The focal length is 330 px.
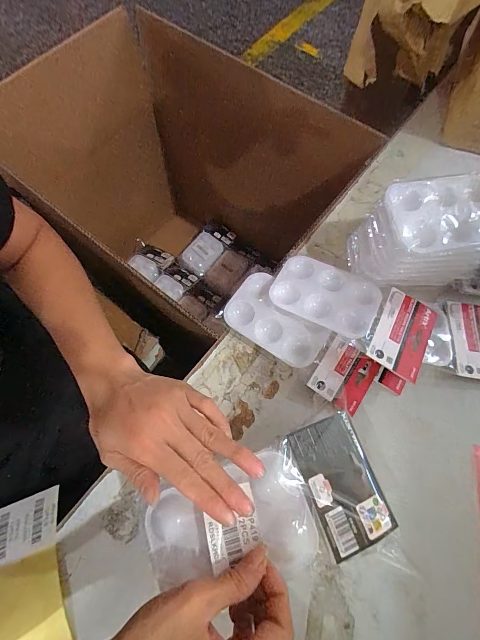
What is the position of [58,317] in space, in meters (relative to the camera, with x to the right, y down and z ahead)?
(-0.168, -0.002, 0.304)

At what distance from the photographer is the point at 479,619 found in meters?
0.306

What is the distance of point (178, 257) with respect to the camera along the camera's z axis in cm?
102.5

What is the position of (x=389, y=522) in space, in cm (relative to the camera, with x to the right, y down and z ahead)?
(12.1, 16.5, 26.1)

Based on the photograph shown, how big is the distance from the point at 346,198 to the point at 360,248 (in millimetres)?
116

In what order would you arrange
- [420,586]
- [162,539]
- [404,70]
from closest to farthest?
[162,539], [420,586], [404,70]

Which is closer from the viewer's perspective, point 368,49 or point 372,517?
point 372,517

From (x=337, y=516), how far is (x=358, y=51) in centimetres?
71.7

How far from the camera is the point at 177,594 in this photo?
20.0cm

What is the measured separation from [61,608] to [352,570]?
28.4 centimetres

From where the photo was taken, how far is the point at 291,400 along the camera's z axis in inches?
15.01

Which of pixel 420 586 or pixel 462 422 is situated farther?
pixel 462 422

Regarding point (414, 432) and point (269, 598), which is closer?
point (269, 598)

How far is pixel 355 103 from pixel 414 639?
871 mm

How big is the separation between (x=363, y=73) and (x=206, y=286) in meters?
0.623

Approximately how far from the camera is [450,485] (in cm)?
34.8

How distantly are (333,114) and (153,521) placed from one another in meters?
0.642

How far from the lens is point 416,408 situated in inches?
14.82

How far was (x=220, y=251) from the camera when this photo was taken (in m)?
1.025

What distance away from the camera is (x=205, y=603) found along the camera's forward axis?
0.197 m

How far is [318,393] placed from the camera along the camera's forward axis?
1.228ft

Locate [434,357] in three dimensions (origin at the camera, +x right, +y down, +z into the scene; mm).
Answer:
(224, 44, 373)

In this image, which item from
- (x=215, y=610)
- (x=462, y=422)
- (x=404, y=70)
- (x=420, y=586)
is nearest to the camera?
(x=215, y=610)
